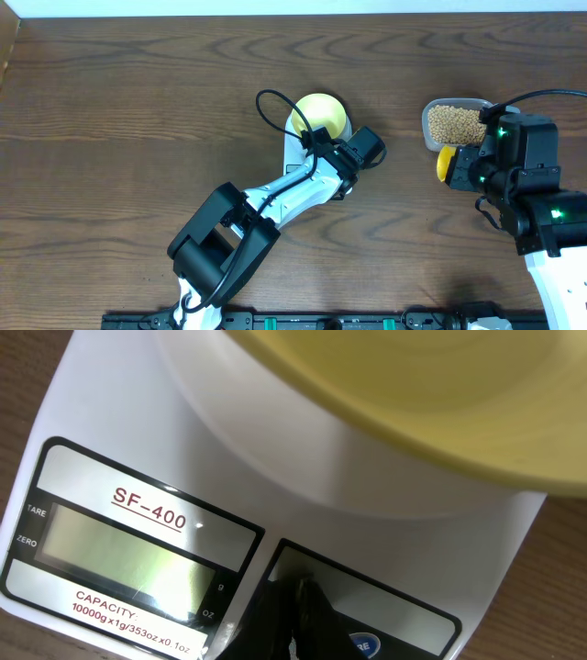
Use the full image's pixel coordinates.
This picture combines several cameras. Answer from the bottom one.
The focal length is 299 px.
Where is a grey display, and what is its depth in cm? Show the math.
Location: (129, 545)
Edges: (48, 529), (202, 597)
Apparent span = √((202 − 48)² + (597 − 529)²) = 168 px
Physical span ≈ 5.1 cm
Distance = focal length × physical span / apparent span = 299 × 5.1 / 168 = 9.1 cm
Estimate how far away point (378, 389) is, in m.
0.09
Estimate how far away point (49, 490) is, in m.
0.09
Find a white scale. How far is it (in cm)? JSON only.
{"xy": [111, 421], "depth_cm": 8.4}
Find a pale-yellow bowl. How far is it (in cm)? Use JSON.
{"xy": [413, 394], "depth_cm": 8.6}
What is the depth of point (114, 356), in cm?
8.2
